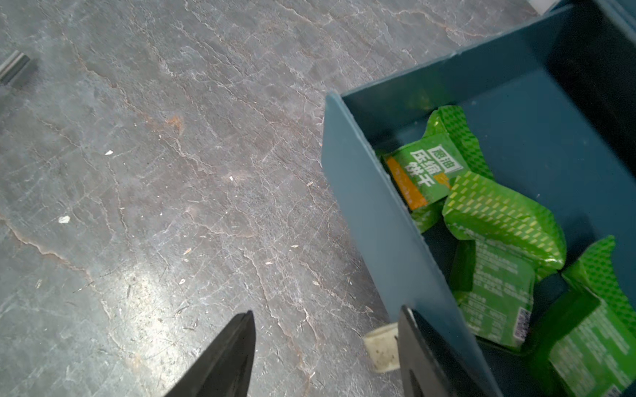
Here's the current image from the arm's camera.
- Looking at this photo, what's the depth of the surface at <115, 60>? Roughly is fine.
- ~24 cm.
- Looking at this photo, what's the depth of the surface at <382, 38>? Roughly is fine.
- ~28 cm.
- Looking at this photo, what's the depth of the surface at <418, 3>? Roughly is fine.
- ~30 cm.
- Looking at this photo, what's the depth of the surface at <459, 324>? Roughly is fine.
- ~8 cm.
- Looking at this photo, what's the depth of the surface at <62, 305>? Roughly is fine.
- ~19 cm.
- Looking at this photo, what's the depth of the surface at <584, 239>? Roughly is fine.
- ~15 cm.
